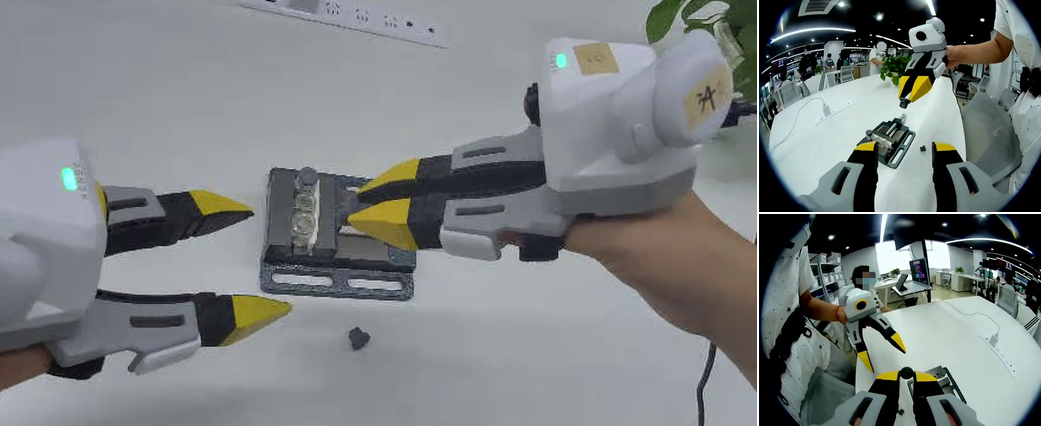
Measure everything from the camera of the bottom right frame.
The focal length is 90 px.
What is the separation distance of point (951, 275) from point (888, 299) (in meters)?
2.528

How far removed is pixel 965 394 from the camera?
0.577 ft

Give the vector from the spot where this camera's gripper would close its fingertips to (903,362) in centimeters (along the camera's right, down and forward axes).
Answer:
(-0.4, 6.8, 19.4)

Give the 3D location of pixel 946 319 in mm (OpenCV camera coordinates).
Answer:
(245, -36, 490)

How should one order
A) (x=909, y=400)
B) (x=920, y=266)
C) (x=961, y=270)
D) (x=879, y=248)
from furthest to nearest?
1. (x=879, y=248)
2. (x=961, y=270)
3. (x=920, y=266)
4. (x=909, y=400)

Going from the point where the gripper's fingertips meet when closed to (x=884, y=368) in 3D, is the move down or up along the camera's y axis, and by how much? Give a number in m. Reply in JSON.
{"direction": "down", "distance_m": 0.090}

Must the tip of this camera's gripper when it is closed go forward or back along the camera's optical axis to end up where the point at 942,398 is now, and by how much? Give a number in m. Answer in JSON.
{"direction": "back", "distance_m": 0.079}

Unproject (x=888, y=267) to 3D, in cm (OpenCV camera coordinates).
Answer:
(-69.4, -262.2, 358.0)

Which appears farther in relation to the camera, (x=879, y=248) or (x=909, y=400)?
(x=879, y=248)

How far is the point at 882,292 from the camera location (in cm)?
221.3

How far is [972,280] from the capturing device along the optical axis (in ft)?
8.663

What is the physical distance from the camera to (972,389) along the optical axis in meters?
0.179

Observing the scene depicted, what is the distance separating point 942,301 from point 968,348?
19.20 inches

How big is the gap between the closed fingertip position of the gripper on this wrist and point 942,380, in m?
0.147

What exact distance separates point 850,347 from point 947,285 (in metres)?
3.938

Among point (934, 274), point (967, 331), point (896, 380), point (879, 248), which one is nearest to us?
point (896, 380)

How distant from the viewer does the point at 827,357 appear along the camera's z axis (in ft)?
0.699

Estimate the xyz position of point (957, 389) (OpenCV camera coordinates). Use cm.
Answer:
(15.9, 18.6, 19.4)

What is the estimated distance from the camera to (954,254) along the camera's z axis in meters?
3.253

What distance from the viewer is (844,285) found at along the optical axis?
2.506 metres

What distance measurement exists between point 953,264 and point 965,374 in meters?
5.304

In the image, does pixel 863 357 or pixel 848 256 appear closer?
pixel 863 357

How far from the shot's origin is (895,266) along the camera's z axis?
3.611 metres

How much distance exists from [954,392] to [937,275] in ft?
14.272

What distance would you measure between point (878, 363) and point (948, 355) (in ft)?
0.869

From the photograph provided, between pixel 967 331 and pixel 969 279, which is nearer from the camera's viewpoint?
pixel 967 331

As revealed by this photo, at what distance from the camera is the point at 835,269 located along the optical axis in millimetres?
2035
